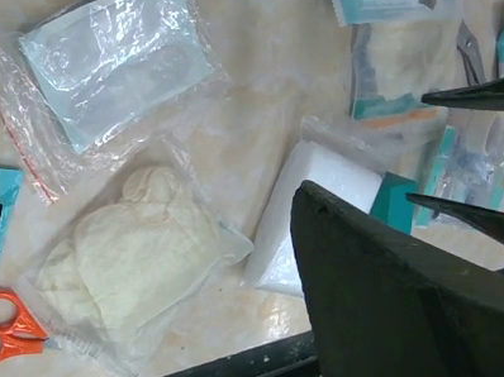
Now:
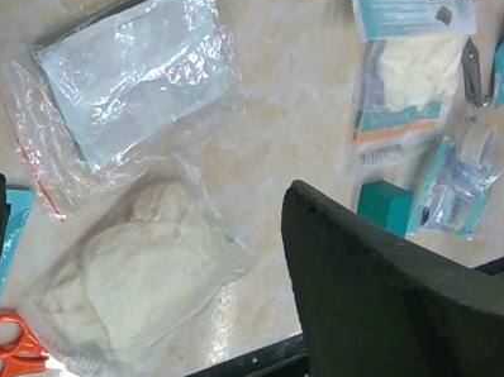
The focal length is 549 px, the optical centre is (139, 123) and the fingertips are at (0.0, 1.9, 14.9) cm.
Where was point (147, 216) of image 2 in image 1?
[136, 197]
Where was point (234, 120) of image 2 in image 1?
[219, 106]
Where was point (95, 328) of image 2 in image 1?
[88, 306]
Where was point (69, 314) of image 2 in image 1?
[61, 291]
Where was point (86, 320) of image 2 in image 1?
[79, 298]
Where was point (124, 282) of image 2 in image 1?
[115, 261]
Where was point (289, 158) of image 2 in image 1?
[280, 146]
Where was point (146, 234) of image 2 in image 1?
[135, 215]
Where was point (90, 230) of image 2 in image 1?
[81, 212]
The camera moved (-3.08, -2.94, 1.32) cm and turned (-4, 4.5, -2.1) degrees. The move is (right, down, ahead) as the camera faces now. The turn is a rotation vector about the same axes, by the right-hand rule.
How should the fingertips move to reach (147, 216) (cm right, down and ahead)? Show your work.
In image 1: (136, 197)
Lens distortion: small
Without the rotation = (136, 197) rotated by (4, -4.5, 2.1) degrees = (91, 158)
Shift in y = 158 - 216 = -58 px
Pixels from centre = 158 - 123 = 35 px
Depth = (focal length · move down - pixels from centre · move ahead) / shift = (549 · (-2.94) - 35 · 1.32) / (-58) = (-1614.06 - 46.2) / (-58) = -1660.26 / (-58) = 28.6 cm
Right of the camera = (x - centre x) · depth / focal length = (147 - 139) · 28.6 / 549 = 0.4 cm
Down from the camera = (y - centre y) · depth / focal length = (216 - 123) · 28.6 / 549 = 4.8 cm
Offset = (right, down, depth) - fingertips = (0.4, 4.8, 28.6) - (0.0, 1.9, 14.9) = (0.4, 2.9, 13.7) cm
Between the fingers? no
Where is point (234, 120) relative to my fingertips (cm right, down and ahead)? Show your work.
In image 1: (219, 106)
Lens distortion: small
Without the rotation = (219, 106) rotated by (4, -4.5, 2.1) degrees = (177, 70)
Shift in x = 177 - 234 = -57 px
Pixels from centre = 177 - 139 = 38 px
Depth = (focal length · move right - pixels from centre · move ahead) / shift = (549 · (-3.08) - 38 · 1.32) / (-57) = (-1690.92 - 50.16) / (-57) = -1741.08 / (-57) = 30.5 cm
Right of the camera = (x - centre x) · depth / focal length = (234 - 139) · 30.5 / 549 = 5.3 cm
Down from the camera = (y - centre y) · depth / focal length = (120 - 123) · 30.5 / 549 = -0.2 cm
Offset = (right, down, depth) - fingertips = (5.3, -0.2, 30.5) - (0.0, 1.9, 14.9) = (5.3, -2.1, 15.6) cm
Between the fingers? no
